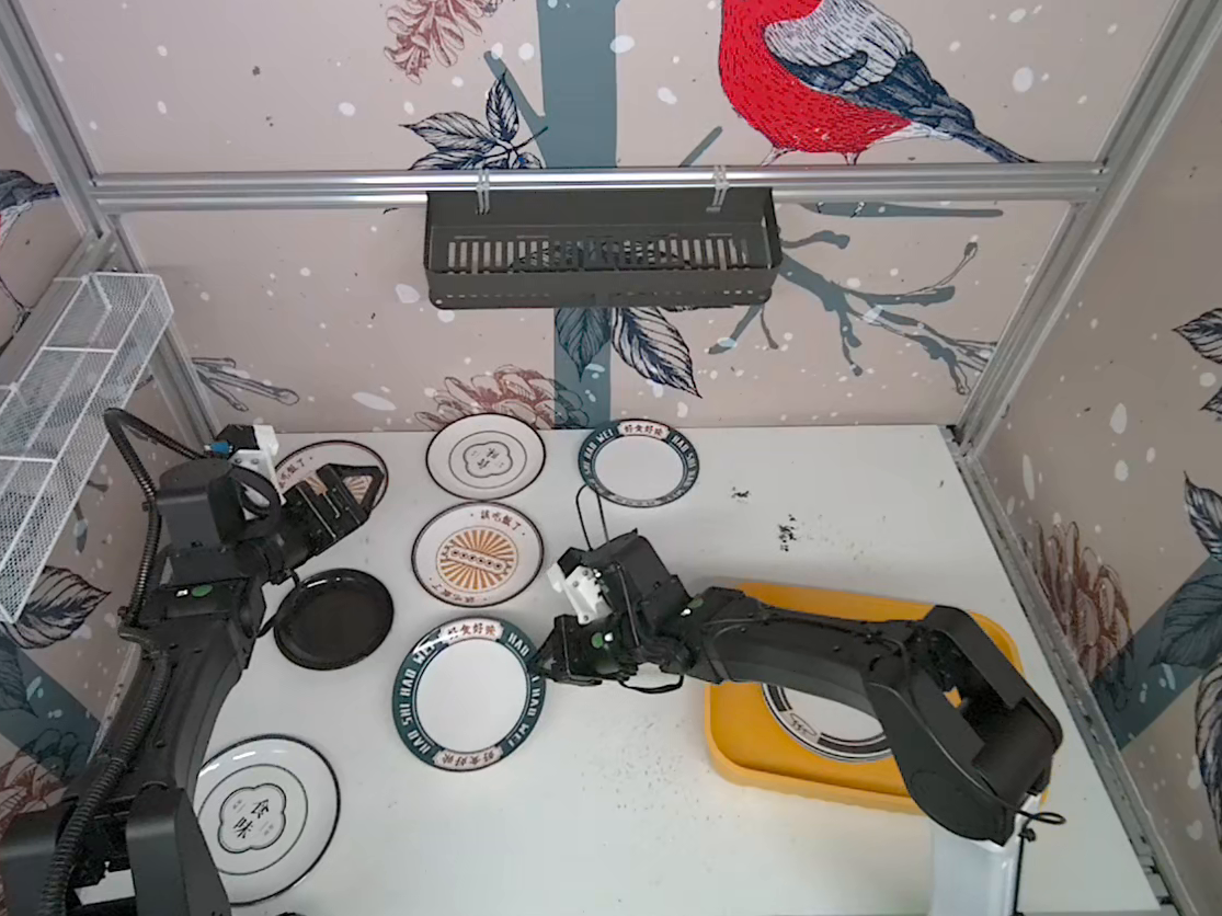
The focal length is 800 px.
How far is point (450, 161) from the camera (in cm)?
95.1
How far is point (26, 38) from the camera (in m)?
0.813
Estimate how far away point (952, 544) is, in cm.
110.3
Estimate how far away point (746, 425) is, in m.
1.240
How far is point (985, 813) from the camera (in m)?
0.494
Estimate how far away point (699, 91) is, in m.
0.890
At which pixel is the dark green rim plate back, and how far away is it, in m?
(637, 464), 1.189 m
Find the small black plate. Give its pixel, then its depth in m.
(330, 621), 1.003 m
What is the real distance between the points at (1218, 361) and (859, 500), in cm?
44.5
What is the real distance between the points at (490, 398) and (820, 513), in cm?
51.4
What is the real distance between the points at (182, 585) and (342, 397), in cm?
62.6
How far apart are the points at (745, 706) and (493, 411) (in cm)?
58.6
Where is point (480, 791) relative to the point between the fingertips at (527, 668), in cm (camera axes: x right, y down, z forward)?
-5.1, 13.0, -2.5
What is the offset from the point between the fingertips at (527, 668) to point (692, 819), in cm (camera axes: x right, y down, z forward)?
17.9, 15.4, -4.2
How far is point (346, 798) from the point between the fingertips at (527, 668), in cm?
24.3
